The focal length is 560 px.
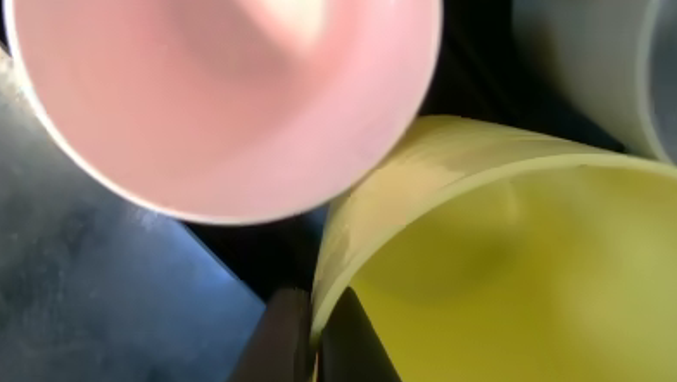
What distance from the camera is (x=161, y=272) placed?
20.9 centimetres

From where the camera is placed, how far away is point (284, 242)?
0.213 meters

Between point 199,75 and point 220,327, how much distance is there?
11.6 centimetres

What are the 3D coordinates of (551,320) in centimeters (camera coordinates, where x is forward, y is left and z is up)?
(15.2, -5.4, -3.3)

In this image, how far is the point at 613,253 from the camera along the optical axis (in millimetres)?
138

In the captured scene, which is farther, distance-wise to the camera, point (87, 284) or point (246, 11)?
point (87, 284)

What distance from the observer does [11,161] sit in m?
0.186

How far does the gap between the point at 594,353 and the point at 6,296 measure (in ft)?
0.637

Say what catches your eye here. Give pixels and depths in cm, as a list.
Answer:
- pink cup (223, 18): 14.4 cm

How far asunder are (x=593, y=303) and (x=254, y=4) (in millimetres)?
114

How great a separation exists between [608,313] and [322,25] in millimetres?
100

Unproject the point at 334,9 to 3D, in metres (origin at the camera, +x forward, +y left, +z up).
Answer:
(0.143, 0.001, 0.047)

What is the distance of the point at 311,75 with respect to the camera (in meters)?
0.146

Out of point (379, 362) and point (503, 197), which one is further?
point (503, 197)

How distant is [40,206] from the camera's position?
7.59 inches

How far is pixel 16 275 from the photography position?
0.199 m

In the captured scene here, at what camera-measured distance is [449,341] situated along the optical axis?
15.8cm

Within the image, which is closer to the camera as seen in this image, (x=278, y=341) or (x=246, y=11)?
(x=278, y=341)
